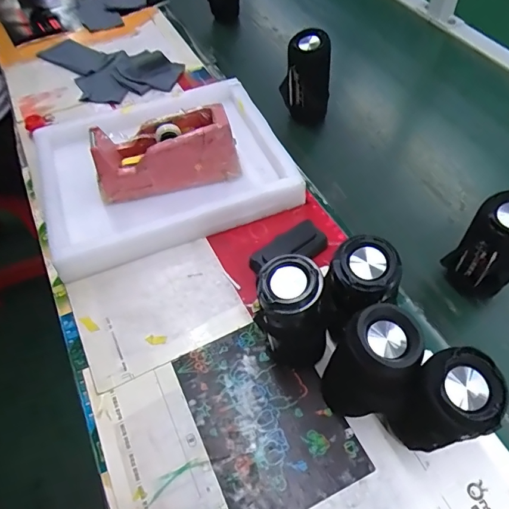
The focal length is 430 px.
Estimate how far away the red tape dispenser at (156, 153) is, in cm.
61.9
